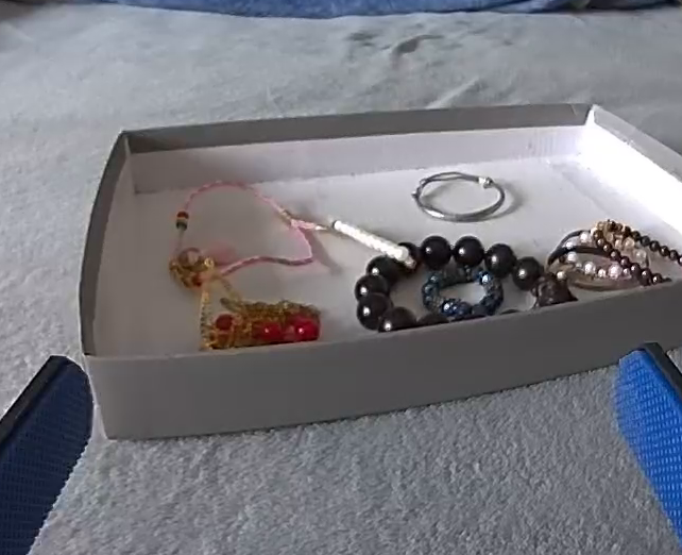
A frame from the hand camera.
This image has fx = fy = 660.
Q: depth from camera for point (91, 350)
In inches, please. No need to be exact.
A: approximately 8 in
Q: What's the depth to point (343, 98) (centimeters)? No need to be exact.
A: approximately 50 cm
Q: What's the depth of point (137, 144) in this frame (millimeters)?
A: approximately 334 mm
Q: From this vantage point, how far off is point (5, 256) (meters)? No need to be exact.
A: approximately 0.29 m
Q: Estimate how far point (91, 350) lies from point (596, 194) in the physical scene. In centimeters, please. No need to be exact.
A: approximately 29 cm
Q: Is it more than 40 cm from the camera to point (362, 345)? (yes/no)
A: no
